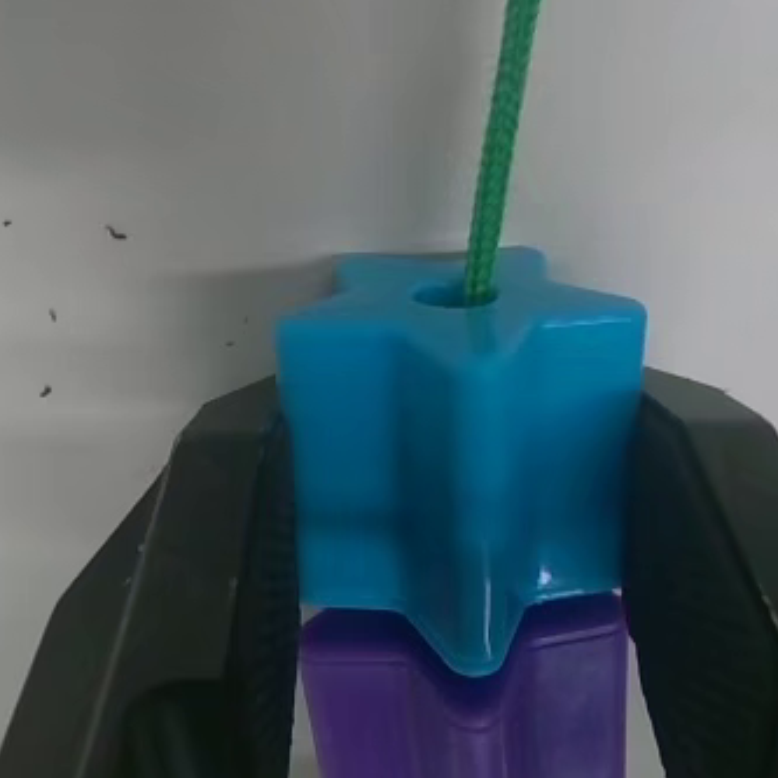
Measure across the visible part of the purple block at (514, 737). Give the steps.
Actual size ≈ 3.2 cm
Edge pixels: (316, 751), (624, 730)
Size in the image = √((624 − 316)² + (751 − 730)²) = 309 px
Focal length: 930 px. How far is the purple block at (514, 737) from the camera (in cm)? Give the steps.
Distance from the camera = focal length × actual size / size in the image = 930 × 3.2 / 309 = 9.6 cm
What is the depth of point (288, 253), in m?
0.10
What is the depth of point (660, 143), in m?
0.10
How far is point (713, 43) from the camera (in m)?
0.09
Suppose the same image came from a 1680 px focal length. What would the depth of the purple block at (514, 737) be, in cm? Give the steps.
Distance from the camera = focal length × actual size / size in the image = 1680 × 3.2 / 309 = 17.4 cm
